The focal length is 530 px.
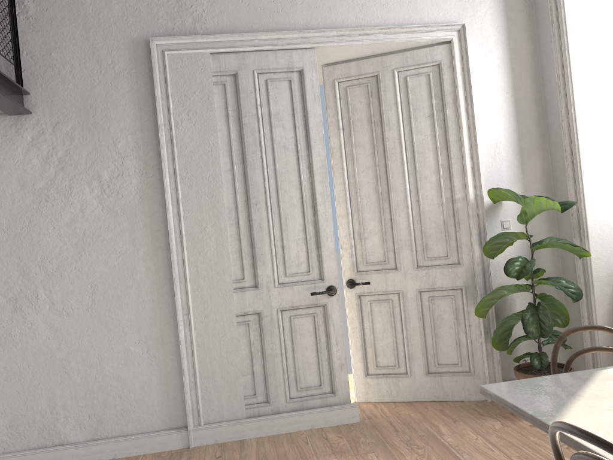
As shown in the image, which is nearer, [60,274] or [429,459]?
[429,459]

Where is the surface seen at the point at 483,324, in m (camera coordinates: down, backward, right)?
(0.70, -4.11, 1.37)

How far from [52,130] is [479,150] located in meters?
3.15

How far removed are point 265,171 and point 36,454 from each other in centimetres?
253

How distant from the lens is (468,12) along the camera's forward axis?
4154 millimetres

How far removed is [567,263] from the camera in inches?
162

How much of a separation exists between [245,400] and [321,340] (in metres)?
0.71

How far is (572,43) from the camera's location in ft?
12.7

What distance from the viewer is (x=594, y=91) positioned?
3884mm

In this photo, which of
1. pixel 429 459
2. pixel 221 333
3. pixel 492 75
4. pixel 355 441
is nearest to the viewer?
pixel 429 459

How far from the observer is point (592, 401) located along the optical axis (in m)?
1.72

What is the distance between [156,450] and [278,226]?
5.91 ft

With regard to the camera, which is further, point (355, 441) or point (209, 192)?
point (209, 192)

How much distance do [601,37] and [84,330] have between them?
14.1 feet

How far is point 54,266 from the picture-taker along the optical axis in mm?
3702

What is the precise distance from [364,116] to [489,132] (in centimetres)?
99

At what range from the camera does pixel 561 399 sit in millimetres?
1761

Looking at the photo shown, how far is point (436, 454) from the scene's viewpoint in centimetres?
325

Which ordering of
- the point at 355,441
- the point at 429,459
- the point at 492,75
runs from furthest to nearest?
the point at 492,75 > the point at 355,441 > the point at 429,459

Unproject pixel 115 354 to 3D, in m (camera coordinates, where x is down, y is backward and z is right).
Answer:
(0.85, -3.74, -1.35)

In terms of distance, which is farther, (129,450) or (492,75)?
(492,75)

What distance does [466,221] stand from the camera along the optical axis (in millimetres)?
4136

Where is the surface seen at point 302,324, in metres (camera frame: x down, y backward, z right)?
(0.67, -3.97, -0.03)
